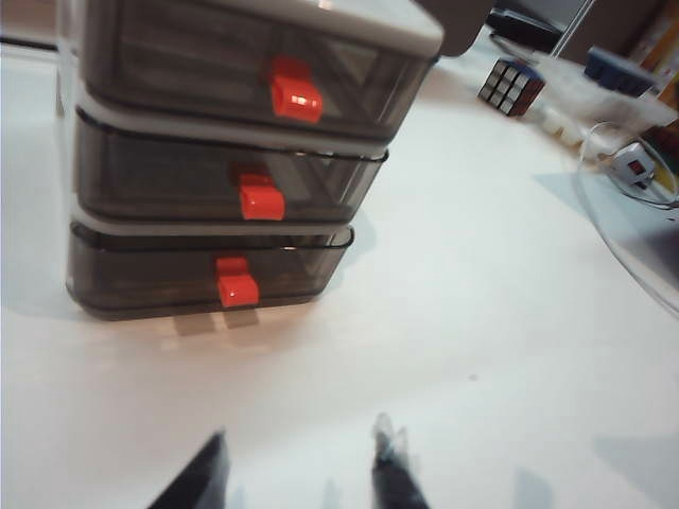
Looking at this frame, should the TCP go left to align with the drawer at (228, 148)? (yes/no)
Yes.
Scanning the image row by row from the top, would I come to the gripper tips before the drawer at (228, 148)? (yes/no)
No.
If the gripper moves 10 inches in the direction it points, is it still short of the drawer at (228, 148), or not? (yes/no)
No.
